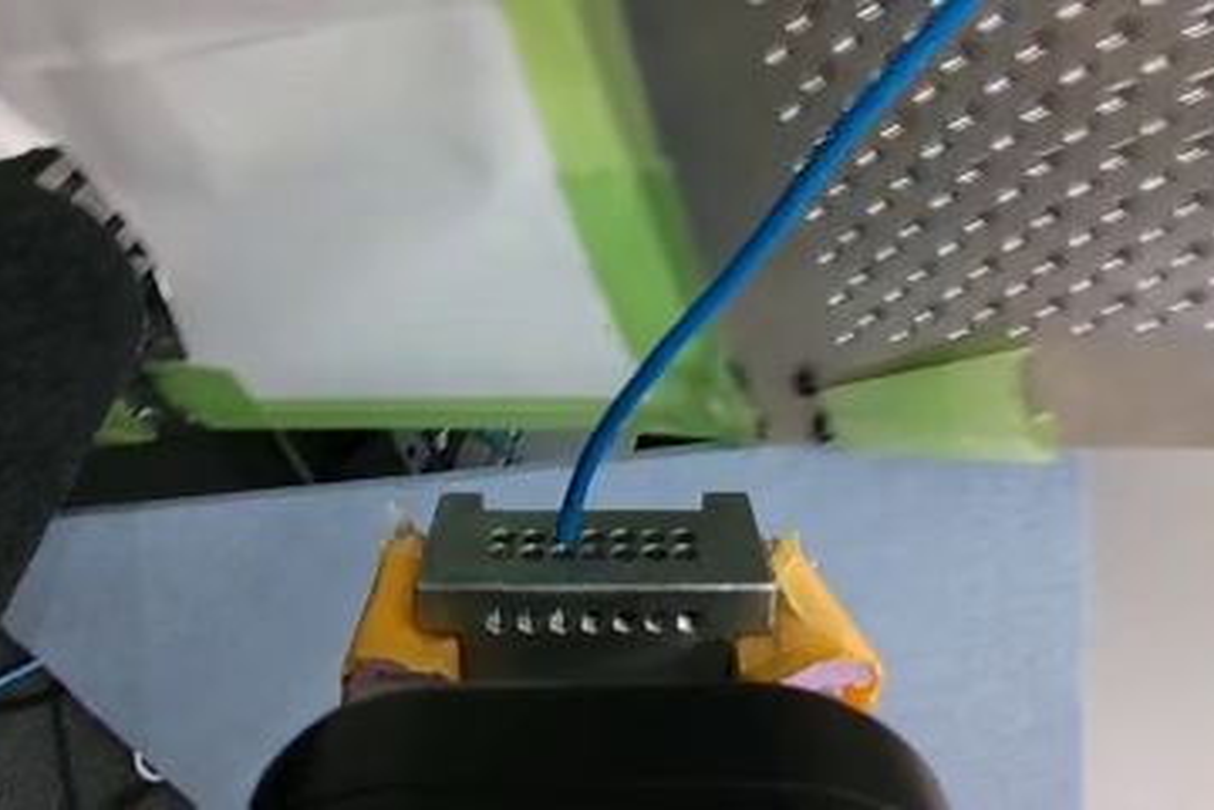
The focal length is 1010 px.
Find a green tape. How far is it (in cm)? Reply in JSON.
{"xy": [945, 413], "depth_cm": 39.5}
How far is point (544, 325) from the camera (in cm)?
43.6
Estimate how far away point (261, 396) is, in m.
0.560
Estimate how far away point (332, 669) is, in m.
0.615
